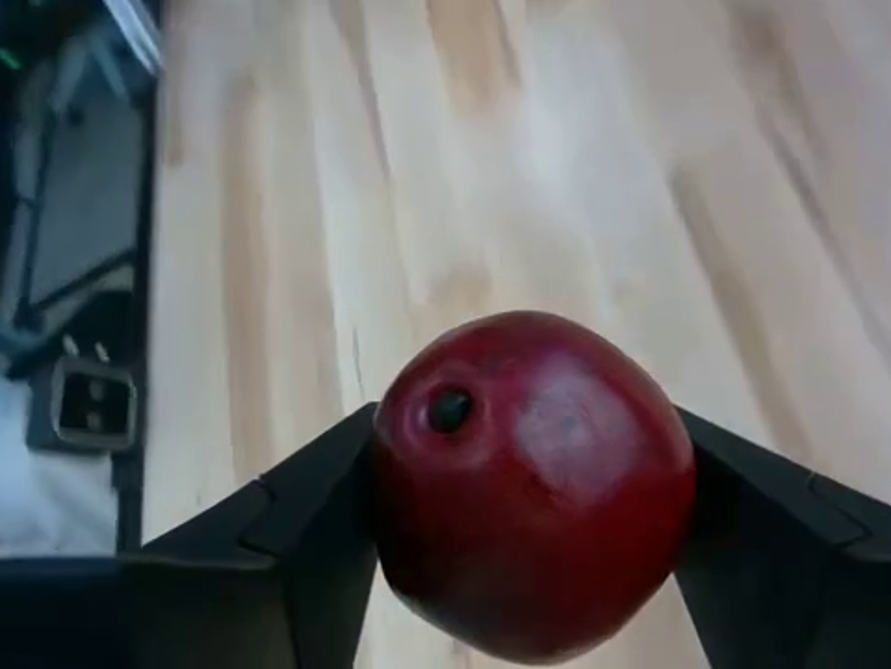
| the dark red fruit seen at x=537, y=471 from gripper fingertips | 3.6 centimeters |
